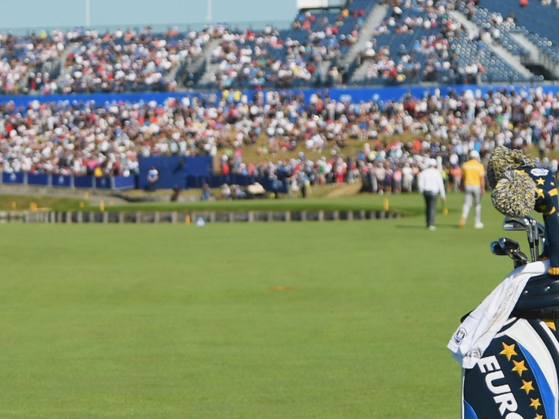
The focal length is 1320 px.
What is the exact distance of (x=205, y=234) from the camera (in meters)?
34.8

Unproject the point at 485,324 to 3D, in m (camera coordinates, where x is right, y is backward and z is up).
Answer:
(0.84, -5.50, -0.47)

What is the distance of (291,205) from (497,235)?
1552cm

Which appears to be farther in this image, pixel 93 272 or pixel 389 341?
pixel 93 272

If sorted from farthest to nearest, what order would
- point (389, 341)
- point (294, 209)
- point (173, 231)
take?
point (294, 209)
point (173, 231)
point (389, 341)

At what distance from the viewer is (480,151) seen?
5869cm

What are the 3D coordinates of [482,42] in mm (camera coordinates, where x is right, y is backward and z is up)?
(10603, -70838, 8765)

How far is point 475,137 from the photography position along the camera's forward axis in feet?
192

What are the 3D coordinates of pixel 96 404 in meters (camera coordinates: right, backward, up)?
(-1.28, -9.17, -1.37)

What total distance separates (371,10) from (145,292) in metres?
60.8

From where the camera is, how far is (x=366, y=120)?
2483 inches

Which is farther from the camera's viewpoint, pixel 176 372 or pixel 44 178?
pixel 44 178

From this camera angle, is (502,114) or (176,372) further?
(502,114)

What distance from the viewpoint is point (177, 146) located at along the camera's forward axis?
61328 mm

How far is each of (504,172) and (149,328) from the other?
874 cm

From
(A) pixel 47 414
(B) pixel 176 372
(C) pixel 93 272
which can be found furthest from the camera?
(C) pixel 93 272

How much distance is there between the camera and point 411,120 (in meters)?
62.0

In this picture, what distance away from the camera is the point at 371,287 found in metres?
18.5

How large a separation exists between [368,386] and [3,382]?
9.32 feet

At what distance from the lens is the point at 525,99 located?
6208 centimetres

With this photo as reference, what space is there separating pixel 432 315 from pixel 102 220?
33203 millimetres

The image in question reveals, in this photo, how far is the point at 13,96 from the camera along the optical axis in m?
72.4

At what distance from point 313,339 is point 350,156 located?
47449 mm
